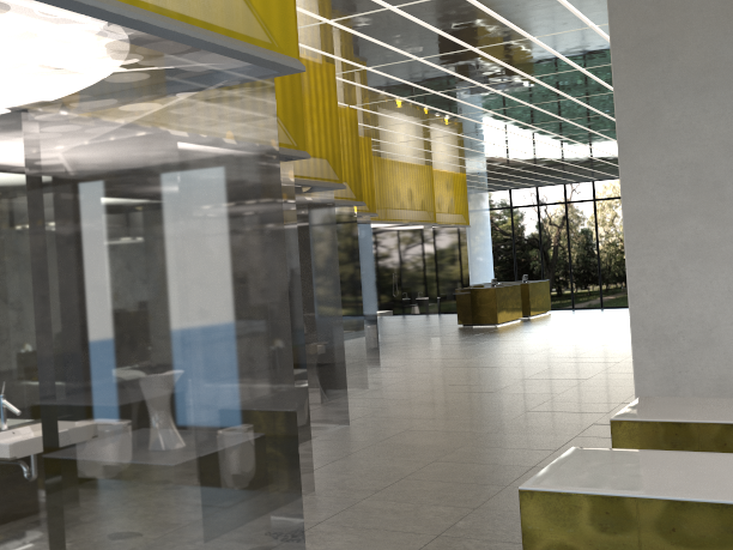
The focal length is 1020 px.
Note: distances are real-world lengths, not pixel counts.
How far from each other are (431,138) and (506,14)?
13.8 meters

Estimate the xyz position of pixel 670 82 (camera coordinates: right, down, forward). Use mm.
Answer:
(3105, -2069, 12282)

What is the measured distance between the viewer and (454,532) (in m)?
10.3

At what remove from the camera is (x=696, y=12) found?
12.2 metres

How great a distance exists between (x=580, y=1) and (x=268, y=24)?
926 cm

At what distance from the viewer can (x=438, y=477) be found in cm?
1289

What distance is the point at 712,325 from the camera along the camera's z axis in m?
12.2

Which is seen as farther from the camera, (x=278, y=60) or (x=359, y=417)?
(x=359, y=417)

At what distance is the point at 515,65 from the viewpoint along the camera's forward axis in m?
19.2

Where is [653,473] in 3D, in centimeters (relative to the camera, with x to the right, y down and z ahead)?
(170, 124, 712)

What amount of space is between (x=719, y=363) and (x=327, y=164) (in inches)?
265

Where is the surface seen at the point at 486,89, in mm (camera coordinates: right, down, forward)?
(2228, -3646, 21501)

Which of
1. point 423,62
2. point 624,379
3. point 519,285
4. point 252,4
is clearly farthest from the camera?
point 519,285

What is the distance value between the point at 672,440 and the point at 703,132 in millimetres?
4134

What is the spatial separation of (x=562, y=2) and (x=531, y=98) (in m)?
8.54

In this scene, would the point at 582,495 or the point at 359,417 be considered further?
the point at 359,417

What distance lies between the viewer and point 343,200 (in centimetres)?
2138

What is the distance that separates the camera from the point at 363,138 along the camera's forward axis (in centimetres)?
2703

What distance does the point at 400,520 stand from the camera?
10.7 m

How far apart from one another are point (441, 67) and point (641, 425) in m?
10.6

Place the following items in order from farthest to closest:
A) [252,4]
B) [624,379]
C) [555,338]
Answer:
[555,338], [624,379], [252,4]

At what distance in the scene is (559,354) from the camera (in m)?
29.0

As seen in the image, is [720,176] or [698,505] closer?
[698,505]
